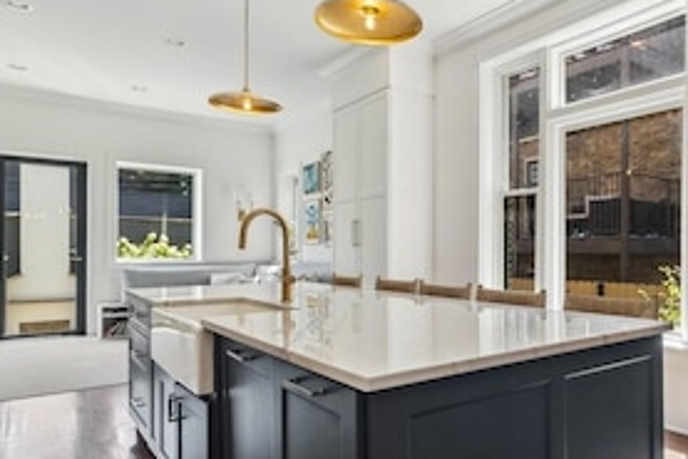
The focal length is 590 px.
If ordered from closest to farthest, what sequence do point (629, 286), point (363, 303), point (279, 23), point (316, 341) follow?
point (316, 341) → point (363, 303) → point (629, 286) → point (279, 23)

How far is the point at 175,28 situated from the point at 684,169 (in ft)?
13.9

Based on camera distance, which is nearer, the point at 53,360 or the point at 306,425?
the point at 306,425

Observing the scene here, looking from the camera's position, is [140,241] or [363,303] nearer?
[363,303]

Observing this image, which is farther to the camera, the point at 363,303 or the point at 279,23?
the point at 279,23

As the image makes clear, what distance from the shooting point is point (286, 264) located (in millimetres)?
2736

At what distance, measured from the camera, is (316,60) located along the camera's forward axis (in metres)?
6.01

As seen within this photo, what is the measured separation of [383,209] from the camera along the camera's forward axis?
17.4 feet

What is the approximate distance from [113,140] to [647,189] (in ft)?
21.9

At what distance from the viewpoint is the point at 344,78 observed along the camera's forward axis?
19.7 ft

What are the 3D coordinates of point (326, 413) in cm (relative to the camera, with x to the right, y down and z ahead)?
(-2, 41, 132)

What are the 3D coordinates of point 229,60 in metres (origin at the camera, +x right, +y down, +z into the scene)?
(-0.99, -1.64, 6.19)

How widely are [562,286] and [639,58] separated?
1705mm

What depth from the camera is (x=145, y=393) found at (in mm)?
3186

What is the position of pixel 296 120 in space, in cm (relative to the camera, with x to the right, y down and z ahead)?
(-49, -146, 830)

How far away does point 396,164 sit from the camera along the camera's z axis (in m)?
5.22

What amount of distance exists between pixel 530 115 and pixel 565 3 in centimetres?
89

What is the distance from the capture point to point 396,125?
5228 mm

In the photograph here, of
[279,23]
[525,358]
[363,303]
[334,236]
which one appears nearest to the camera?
[525,358]

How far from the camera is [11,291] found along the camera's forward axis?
7.87 metres

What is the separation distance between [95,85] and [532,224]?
5296 millimetres

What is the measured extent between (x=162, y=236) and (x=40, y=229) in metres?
1.31

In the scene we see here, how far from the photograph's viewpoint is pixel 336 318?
212cm
